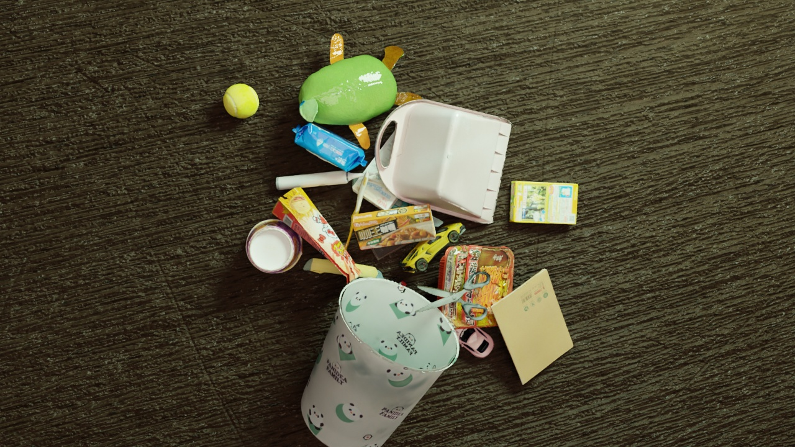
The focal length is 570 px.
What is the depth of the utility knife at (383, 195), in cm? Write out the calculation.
Edge pixels: (367, 176), (441, 225)
Actual size parallel to the image plane ≈ 17.8 cm
Size in pixels = √((441 − 367)² + (225 − 176)²) = 89 px
Distance = focal length × actual size ÷ size in pixels = 570 × 17.8 ÷ 89 = 114.0 cm
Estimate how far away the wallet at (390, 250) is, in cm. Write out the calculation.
Edge pixels: (405, 202), (377, 260)
Actual size parallel to the image plane ≈ 13.1 cm
Size in pixels = √((405 − 377)² + (260 − 202)²) = 64 px
Distance = focal length × actual size ÷ size in pixels = 570 × 13.1 ÷ 64 = 116.7 cm
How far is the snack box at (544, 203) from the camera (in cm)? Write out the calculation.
Edge pixels: (510, 201), (577, 204)
Actual size parallel to the image plane ≈ 14.3 cm
Size in pixels = √((577 − 510)² + (204 − 201)²) = 67 px
Distance = focal length × actual size ÷ size in pixels = 570 × 14.3 ÷ 67 = 121.7 cm
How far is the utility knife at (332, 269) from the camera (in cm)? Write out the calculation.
Edge pixels: (305, 264), (382, 273)
Actual size parallel to the image plane ≈ 15.8 cm
Size in pixels = √((382 − 305)² + (273 − 264)²) = 78 px
Distance = focal length × actual size ÷ size in pixels = 570 × 15.8 ÷ 78 = 115.5 cm
